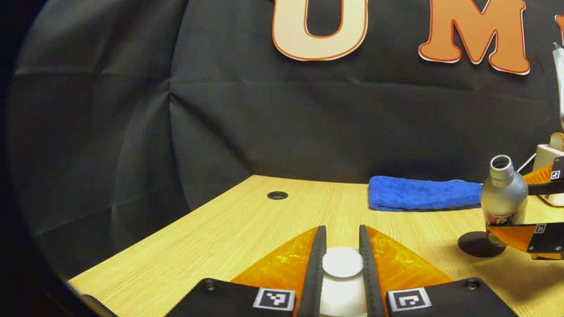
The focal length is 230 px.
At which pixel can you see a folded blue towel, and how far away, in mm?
(423, 192), 469 mm

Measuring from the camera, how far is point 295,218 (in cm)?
47.9

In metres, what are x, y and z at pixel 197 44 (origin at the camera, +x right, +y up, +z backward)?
(-0.302, 0.400, -0.618)

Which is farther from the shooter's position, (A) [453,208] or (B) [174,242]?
(A) [453,208]

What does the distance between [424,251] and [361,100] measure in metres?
0.447

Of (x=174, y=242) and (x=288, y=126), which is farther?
(x=288, y=126)

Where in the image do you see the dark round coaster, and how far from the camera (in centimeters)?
(478,244), 25.6 centimeters

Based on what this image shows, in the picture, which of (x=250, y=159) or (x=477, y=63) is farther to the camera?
(x=250, y=159)

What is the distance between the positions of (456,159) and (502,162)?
0.436m

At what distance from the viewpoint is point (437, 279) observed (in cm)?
6.9

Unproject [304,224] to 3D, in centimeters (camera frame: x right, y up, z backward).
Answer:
(4.2, -15.7, -45.2)

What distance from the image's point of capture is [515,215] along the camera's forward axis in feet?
0.456

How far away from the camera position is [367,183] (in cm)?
63.6

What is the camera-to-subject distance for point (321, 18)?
1.677 feet

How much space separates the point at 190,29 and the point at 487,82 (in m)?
0.940

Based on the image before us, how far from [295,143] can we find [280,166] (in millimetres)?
96

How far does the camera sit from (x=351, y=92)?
55.3 centimetres

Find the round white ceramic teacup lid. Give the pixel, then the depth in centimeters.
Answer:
(342, 263), 10.4 centimeters

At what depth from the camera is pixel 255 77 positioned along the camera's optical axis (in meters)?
0.629

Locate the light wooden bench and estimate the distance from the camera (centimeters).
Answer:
[239, 228], 43.5 centimeters

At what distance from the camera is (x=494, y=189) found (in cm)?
15.7

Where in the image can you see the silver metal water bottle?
(503, 194)
